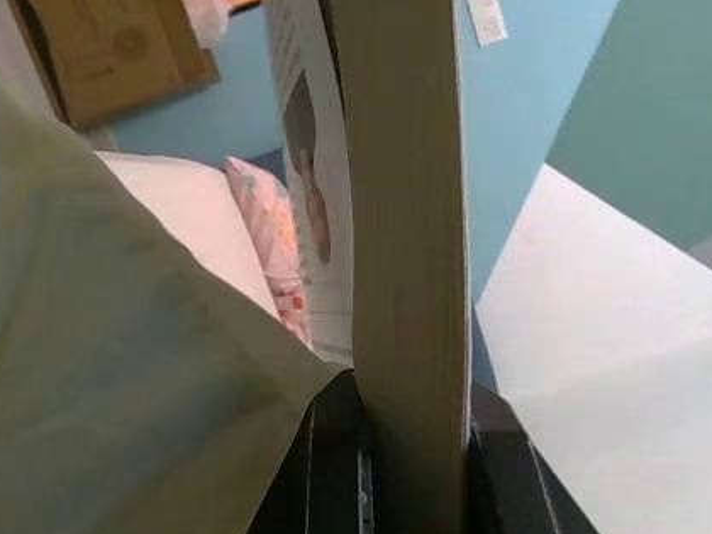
**Question:** What depth would a depth sensor at the camera report for the spot at pixel <251, 531>?
a. 7.2 centimetres
b. 4.8 centimetres
c. 10.7 centimetres
**Answer:** a.

**Question:** Estimate depth: the spot at pixel <341, 516>.
a. 11.5 centimetres
b. 6.9 centimetres
**Answer:** b.

**Question:** I need to know if the spot at pixel <287, 368> is closer than 9 centimetres to the camera.
a. No
b. Yes
**Answer:** a.

**Question:** Range to the spot at pixel <160, 280>?
a. 4.9 centimetres
b. 13.1 centimetres
c. 8.1 centimetres
**Answer:** b.

**Question:** How far would I have to move to get from the spot at pixel <341, 516> to the spot at pixel <244, 360> in a straight line?
a. 2.0 centimetres
b. 5.8 centimetres
c. 3.4 centimetres
**Answer:** b.

